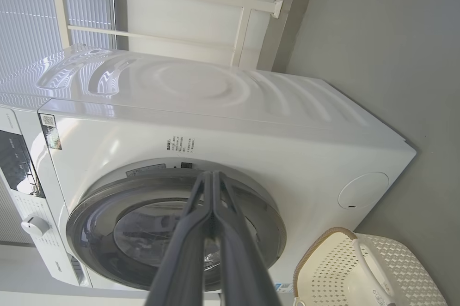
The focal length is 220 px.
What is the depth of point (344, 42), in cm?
61.7
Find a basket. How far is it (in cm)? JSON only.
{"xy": [358, 279], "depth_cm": 51.7}
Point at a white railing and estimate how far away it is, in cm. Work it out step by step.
Pixel: (245, 2)
Edge pixels: (57, 21), (248, 21)
Apparent size = 248 - 57 = 191 px
Real size ≈ 76.0 cm
Distance from the camera = focal length × real size / apparent size = 220 × 76.0 / 191 = 87.5 cm
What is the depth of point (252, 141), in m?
0.357
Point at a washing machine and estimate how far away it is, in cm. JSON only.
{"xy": [107, 123], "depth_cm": 33.4}
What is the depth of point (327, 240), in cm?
46.3
